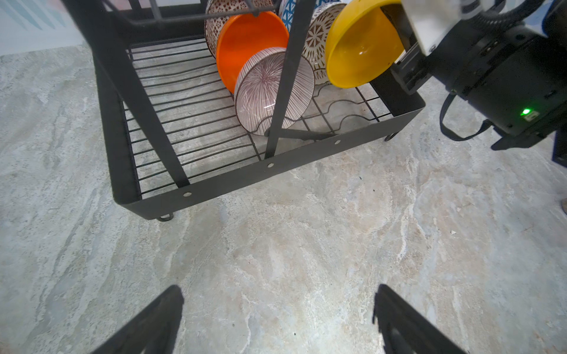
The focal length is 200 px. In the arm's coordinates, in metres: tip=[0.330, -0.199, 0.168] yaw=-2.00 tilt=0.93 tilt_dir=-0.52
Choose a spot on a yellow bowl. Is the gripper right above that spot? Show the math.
Yellow bowl: pixel (363, 47)
Spot straight below the gripper: (261, 289)
Error right in the image ≈ 0.127 m
Error up in the image ≈ 0.280 m
Image right, in the arm's axes = (cos(yaw), sin(yaw)) = (cos(-2.00), sin(-2.00)) = (-0.416, -0.909)
Image up, in the arm's axes = (-sin(yaw), cos(yaw)) = (0.909, -0.416)
Move = error right × image right + error up × image up = 0.127 × (-0.416, -0.909) + 0.280 × (0.909, -0.416) = (0.202, -0.232) m
Target = tip + move = (0.330, -0.199) + (0.202, -0.232) = (0.532, -0.431) m
Distance to move = √(0.202² + (-0.232)²) = 0.308 m
Lined up (within 0.02 m)? 0.308 ≥ 0.02, so no
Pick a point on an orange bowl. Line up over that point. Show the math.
Orange bowl: pixel (249, 33)
Spot straight below the gripper: (261, 289)
Error right in the image ≈ -0.031 m
Error up in the image ≈ 0.296 m
Image right, in the arm's axes = (cos(yaw), sin(yaw)) = (cos(-2.00), sin(-2.00)) = (-0.416, -0.909)
Image up, in the arm's axes = (-sin(yaw), cos(yaw)) = (0.909, -0.416)
Move = error right × image right + error up × image up = -0.031 × (-0.416, -0.909) + 0.296 × (0.909, -0.416) = (0.282, -0.095) m
Target = tip + move = (0.330, -0.199) + (0.282, -0.095) = (0.612, -0.294) m
Distance to move = √(0.282² + (-0.095)²) = 0.298 m
Lined up before the move (within 0.02 m)? 0.298 ≥ 0.02, so no
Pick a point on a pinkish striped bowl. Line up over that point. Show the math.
Pinkish striped bowl: pixel (260, 73)
Spot straight below the gripper: (261, 289)
Error right in the image ≈ -0.013 m
Error up in the image ≈ 0.251 m
Image right, in the arm's axes = (cos(yaw), sin(yaw)) = (cos(-2.00), sin(-2.00)) = (-0.416, -0.909)
Image up, in the arm's axes = (-sin(yaw), cos(yaw)) = (0.909, -0.416)
Move = error right × image right + error up × image up = -0.013 × (-0.416, -0.909) + 0.251 × (0.909, -0.416) = (0.234, -0.093) m
Target = tip + move = (0.330, -0.199) + (0.234, -0.093) = (0.564, -0.292) m
Distance to move = √(0.234² + (-0.093)²) = 0.252 m
Lined up before the move (within 0.02 m)? 0.252 ≥ 0.02, so no
